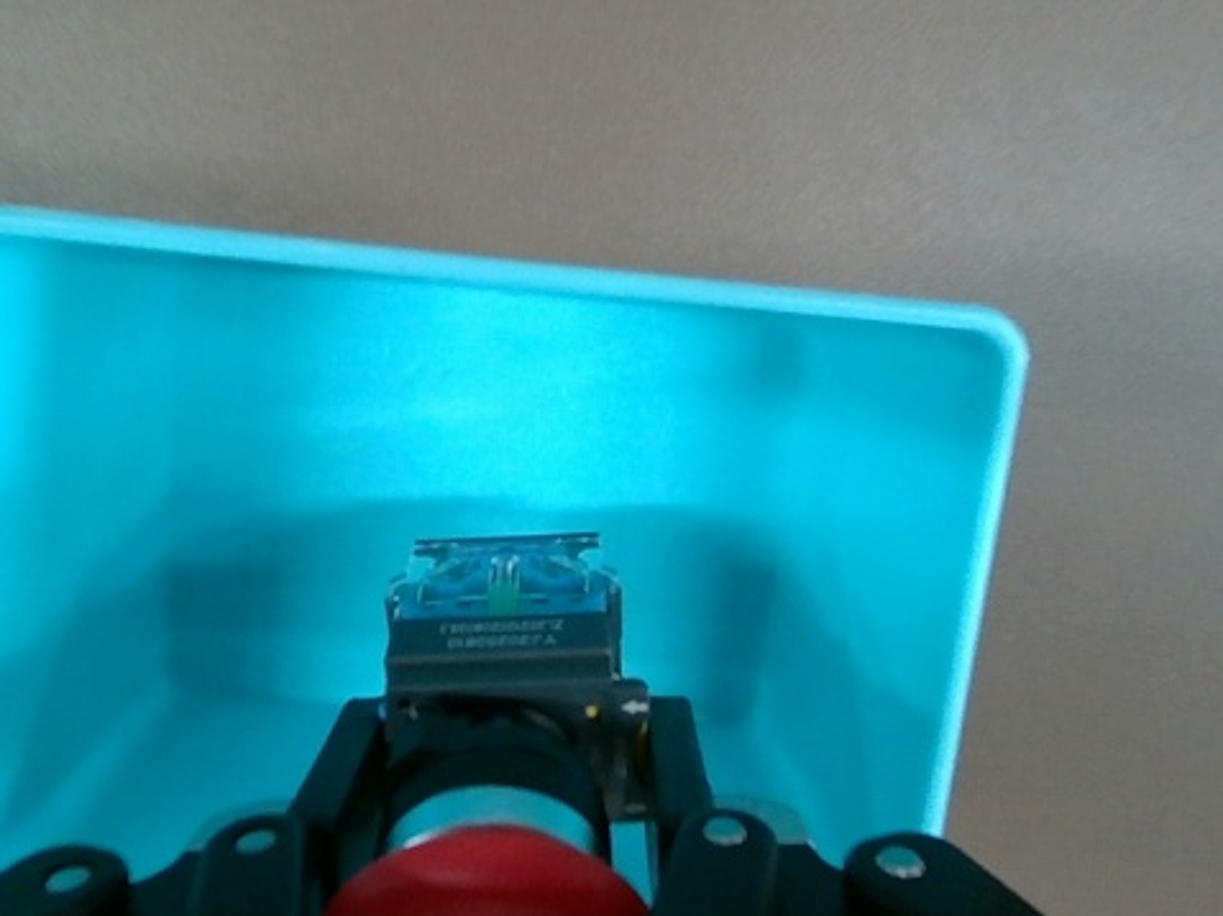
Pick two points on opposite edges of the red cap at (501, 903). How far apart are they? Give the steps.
Actual size ≈ 3.2 cm
Edge pixels: (333, 903), (640, 903)
Size in pixels = 640 - 333 = 307 px
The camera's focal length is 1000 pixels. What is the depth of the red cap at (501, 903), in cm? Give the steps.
Distance from the camera = focal length * actual size / size in pixels = 1000 * 3.2 / 307 = 10.4 cm
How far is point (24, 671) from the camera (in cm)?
15.0
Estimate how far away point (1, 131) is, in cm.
18.3
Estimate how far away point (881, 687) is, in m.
0.162
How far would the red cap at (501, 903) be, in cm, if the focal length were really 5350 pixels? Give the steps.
Distance from the camera = focal length * actual size / size in pixels = 5350 * 3.2 / 307 = 55.8 cm
